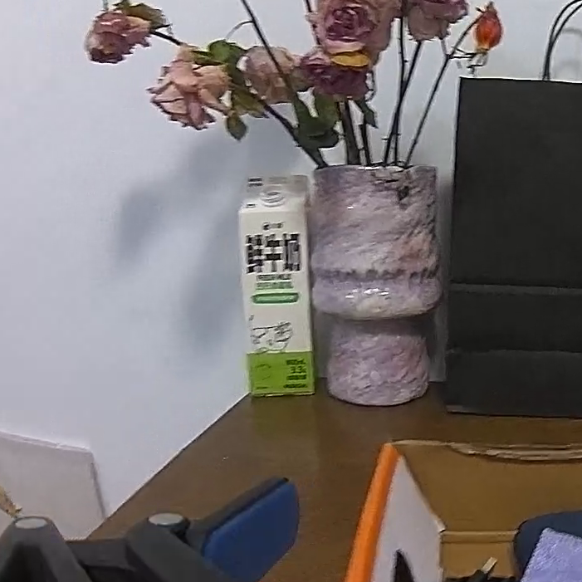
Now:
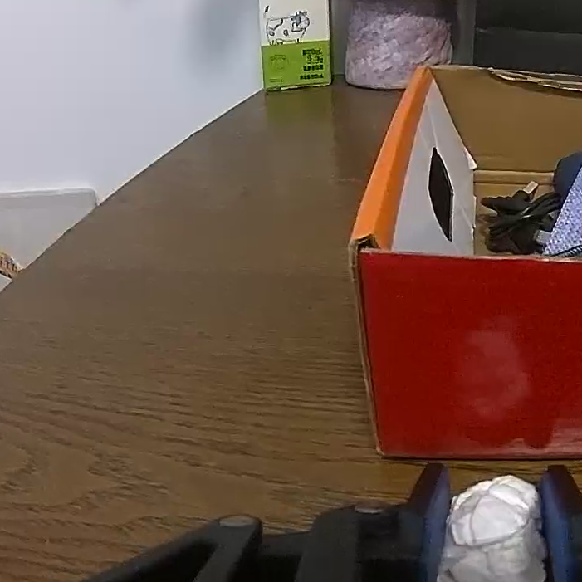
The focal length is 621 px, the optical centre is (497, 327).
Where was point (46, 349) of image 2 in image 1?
out of view
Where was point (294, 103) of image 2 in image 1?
[279, 412]
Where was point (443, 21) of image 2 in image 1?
[419, 336]
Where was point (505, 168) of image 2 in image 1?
[470, 530]
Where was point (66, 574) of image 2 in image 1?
out of view
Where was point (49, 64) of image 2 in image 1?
[48, 322]
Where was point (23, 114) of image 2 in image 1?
[23, 365]
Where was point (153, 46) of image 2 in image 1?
[146, 326]
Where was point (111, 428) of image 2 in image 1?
out of view
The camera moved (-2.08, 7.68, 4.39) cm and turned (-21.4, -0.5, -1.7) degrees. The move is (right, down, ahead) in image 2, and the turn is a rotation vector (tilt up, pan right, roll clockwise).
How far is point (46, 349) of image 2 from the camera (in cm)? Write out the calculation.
Same point in image 1: out of view, so can't triangulate
Depth: about 22.5 cm
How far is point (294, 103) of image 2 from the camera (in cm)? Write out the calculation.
Same point in image 1: (279, 412)
Lens distortion: too large to triangulate
Depth: about 53.9 cm
